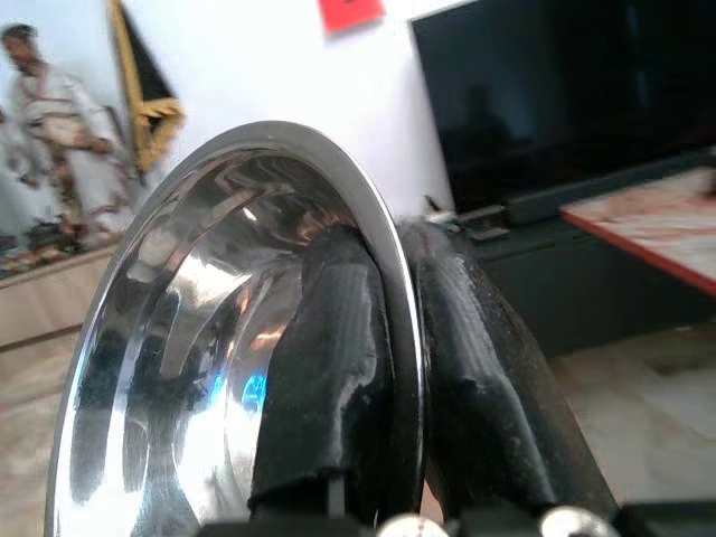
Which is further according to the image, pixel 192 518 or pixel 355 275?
pixel 192 518

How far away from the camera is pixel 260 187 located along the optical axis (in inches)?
5.58

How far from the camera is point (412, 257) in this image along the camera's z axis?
7.3cm

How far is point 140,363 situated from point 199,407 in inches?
1.10

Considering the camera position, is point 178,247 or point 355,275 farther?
point 178,247

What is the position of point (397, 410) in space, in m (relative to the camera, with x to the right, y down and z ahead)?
(0.006, 0.021, 0.064)

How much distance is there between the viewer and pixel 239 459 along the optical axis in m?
0.162

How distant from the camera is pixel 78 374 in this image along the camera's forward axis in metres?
0.160

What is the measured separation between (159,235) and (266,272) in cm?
4.0

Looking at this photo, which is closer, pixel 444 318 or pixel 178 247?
pixel 444 318

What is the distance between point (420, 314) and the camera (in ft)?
0.217

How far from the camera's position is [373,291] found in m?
0.065

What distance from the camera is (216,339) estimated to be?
17.2cm

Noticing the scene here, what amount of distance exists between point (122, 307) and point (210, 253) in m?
0.038

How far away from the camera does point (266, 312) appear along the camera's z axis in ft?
0.543

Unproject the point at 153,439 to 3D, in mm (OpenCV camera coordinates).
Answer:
(-73, 64, 163)

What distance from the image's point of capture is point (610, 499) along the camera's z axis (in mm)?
63

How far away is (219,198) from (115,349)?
7.0 centimetres

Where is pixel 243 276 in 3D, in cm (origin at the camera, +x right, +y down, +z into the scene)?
(-4.2, 0.5, 16.8)
